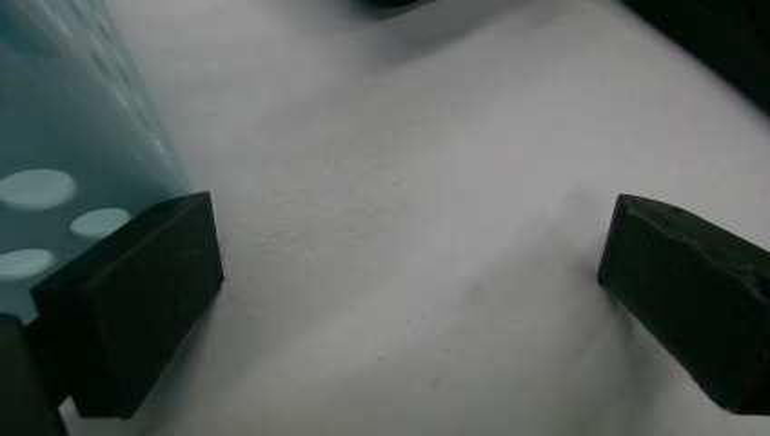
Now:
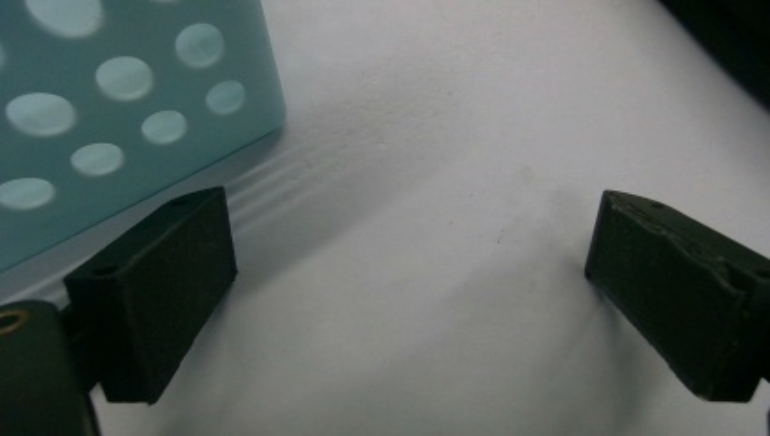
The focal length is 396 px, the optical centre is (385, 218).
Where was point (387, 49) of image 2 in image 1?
[329, 126]
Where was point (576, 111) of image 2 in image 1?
[541, 211]
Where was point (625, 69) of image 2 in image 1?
[602, 156]
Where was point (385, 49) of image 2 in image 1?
[327, 126]
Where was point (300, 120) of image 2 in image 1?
[219, 217]
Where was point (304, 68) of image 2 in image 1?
[231, 149]
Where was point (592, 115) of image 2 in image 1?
[560, 216]
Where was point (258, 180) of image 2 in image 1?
hidden
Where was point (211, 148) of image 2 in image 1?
hidden
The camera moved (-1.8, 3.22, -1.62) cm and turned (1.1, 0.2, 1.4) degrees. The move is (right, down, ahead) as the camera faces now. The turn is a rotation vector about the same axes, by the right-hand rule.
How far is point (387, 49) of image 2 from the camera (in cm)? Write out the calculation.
In image 1: (329, 126)
Lens distortion: small
Without the rotation = (329, 126) rotated by (-1.1, -0.2, -1.4) degrees = (326, 135)
Parallax in y = 135 - 49 = 86 px
Pixels from centre = 135 - 218 = -83 px
Depth = (focal length * move down - pixels from centre * move ahead) / parallax = (396 * 3.22 - (-83) * (-1.62)) / 86 = (1275.12 - 134.46) / 86 = 1140.66 / 86 = 13.3 cm
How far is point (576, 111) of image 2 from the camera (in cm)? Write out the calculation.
In image 1: (541, 211)
Lens distortion: small
Without the rotation = (541, 211) rotated by (-1.1, -0.2, -1.4) degrees = (539, 215)
Parallax in y = 215 - 111 = 104 px
Pixels from centre = 215 - 218 = -3 px
Depth = (focal length * move down - pixels from centre * move ahead) / parallax = (396 * 3.22 - (-3) * (-1.62)) / 104 = (1275.12 - 4.86) / 104 = 1270.26 / 104 = 12.2 cm
